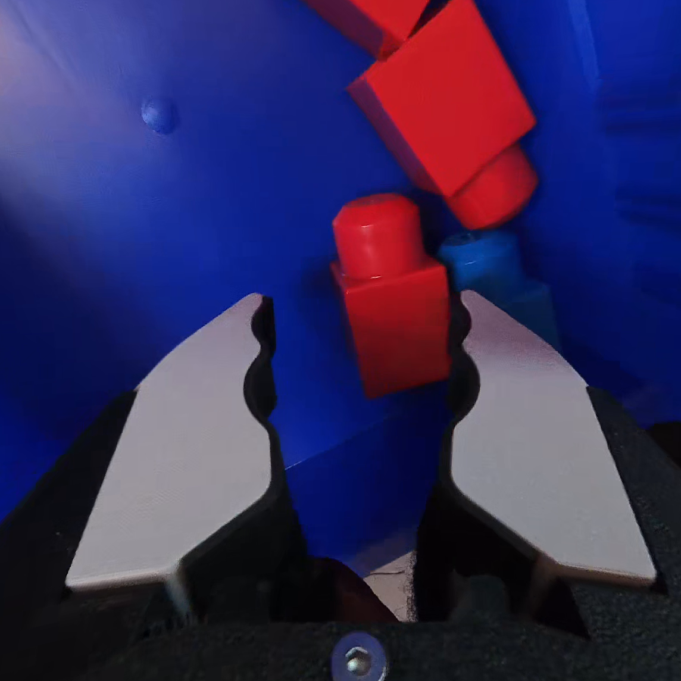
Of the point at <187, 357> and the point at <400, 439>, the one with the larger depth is the point at <400, 439>.
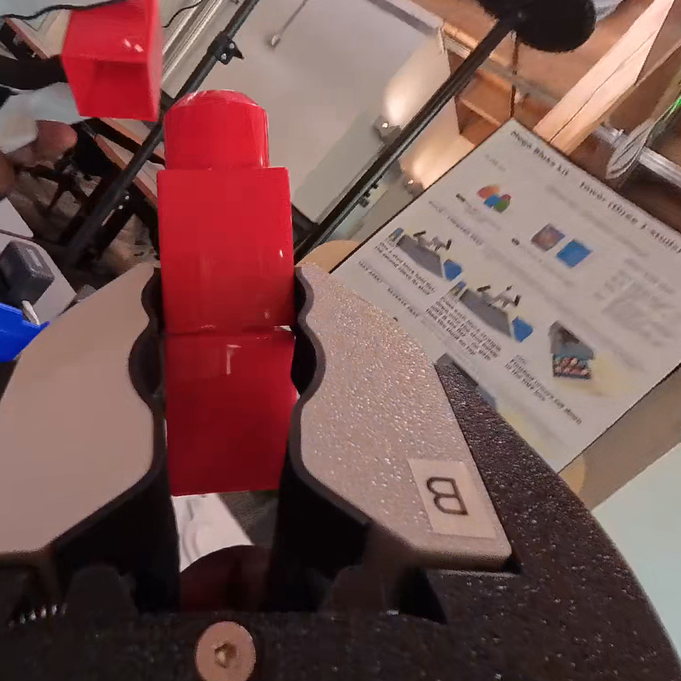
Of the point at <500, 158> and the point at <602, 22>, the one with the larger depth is the point at <602, 22>.
